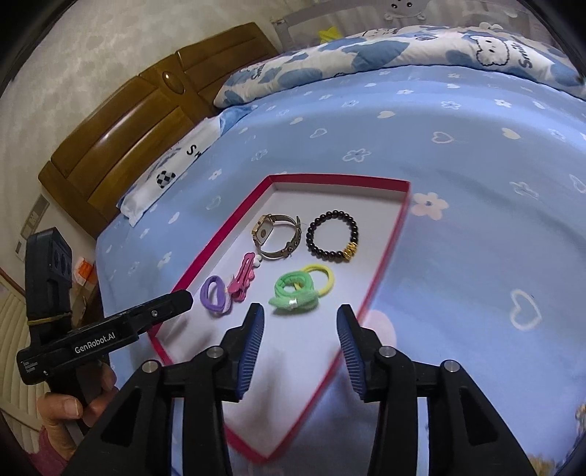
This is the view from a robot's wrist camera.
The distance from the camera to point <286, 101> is 69 cm.
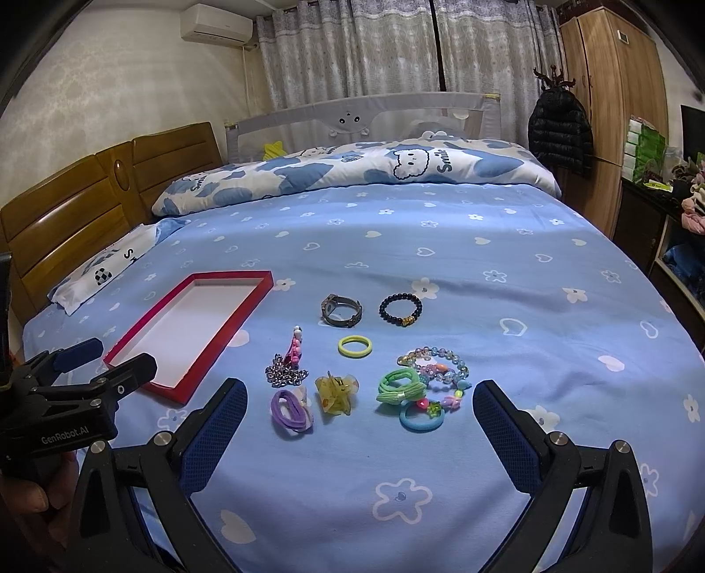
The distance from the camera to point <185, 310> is 44 cm.
